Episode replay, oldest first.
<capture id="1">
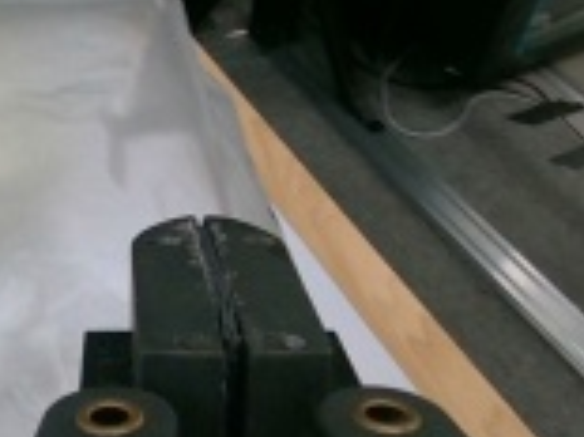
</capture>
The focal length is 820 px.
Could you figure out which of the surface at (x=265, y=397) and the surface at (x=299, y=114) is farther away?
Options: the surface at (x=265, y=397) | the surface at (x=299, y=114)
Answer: the surface at (x=299, y=114)
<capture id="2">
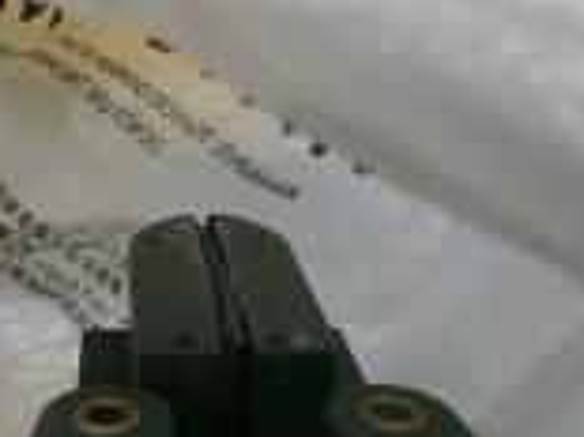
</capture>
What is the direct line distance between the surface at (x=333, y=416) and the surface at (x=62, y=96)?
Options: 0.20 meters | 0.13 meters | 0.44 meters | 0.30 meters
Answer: 0.13 meters
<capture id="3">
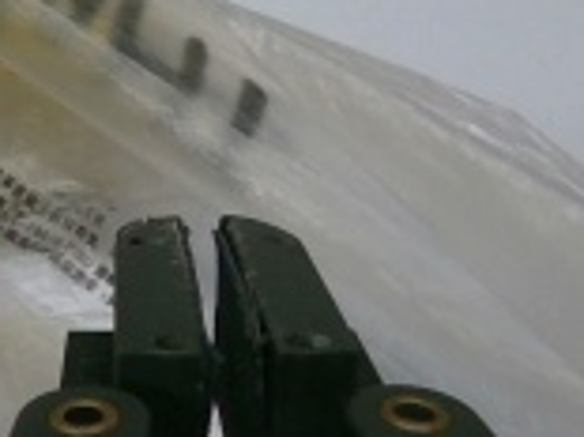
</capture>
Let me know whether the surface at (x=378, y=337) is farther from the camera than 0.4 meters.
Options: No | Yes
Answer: No
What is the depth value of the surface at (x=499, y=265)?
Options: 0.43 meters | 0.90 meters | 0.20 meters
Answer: 0.20 meters
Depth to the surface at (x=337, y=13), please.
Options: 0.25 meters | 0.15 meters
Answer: 0.25 meters
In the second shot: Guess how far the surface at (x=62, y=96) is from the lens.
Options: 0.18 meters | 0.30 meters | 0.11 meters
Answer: 0.18 meters
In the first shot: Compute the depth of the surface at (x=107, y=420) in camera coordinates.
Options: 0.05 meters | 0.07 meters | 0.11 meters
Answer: 0.07 meters
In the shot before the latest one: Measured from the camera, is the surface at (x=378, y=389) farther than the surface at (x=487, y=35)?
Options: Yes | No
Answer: No
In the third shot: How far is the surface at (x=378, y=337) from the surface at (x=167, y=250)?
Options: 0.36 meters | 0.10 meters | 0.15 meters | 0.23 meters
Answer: 0.10 meters
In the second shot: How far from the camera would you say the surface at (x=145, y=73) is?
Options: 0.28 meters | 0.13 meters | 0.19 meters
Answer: 0.19 meters
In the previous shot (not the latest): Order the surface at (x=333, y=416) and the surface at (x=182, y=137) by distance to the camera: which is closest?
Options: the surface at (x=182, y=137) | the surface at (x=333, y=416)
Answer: the surface at (x=333, y=416)
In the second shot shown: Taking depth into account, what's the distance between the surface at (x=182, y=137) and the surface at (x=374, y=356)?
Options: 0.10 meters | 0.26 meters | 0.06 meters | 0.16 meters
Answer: 0.06 meters
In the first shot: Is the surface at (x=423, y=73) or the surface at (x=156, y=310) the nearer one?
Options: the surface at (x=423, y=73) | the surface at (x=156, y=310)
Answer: the surface at (x=156, y=310)
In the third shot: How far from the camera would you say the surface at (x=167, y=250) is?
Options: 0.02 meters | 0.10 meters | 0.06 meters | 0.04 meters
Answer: 0.10 meters
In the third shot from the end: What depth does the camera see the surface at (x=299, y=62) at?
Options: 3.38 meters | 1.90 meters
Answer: 1.90 meters
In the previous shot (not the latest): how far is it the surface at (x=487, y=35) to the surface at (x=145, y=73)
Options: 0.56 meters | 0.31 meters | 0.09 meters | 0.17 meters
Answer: 0.09 meters
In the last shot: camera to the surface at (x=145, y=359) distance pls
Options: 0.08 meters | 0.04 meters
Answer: 0.08 meters
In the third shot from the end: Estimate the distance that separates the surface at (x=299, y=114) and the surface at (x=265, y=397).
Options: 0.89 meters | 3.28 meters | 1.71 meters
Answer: 1.71 meters
